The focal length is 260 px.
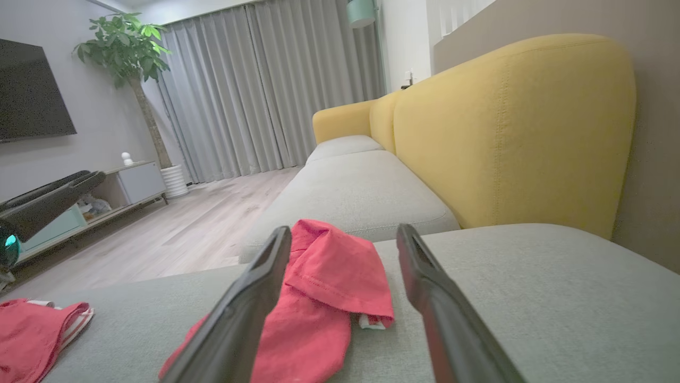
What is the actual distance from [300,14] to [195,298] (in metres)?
3.72

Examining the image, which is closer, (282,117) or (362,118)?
(362,118)

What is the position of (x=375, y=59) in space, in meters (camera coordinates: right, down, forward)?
(0.444, -1.923, 3.276)

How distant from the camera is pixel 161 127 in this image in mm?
3281

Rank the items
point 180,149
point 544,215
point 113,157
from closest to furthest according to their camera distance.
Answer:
point 544,215 → point 113,157 → point 180,149

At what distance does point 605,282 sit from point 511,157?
310 mm

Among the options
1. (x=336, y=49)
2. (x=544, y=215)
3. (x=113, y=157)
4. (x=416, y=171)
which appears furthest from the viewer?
(x=336, y=49)

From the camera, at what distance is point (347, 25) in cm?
314.8

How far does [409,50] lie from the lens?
2.01 metres

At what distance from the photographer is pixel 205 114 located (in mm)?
3468

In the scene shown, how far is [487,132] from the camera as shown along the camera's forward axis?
542 millimetres

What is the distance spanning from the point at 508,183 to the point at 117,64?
354.5 cm

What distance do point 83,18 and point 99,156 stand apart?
1376 mm

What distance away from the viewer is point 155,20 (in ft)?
9.95

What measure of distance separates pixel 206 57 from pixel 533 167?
12.762ft

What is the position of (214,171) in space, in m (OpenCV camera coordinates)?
(-1.794, -0.588, 3.720)

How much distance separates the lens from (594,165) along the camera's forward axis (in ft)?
1.69

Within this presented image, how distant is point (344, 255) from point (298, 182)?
2.671 ft

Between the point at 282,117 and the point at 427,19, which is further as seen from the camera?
the point at 282,117

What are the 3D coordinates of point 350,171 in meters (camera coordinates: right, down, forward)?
(0.040, -0.172, 1.078)

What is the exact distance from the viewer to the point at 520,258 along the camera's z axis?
34.8cm

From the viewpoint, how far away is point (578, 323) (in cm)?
23.8

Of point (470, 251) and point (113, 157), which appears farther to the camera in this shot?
point (113, 157)
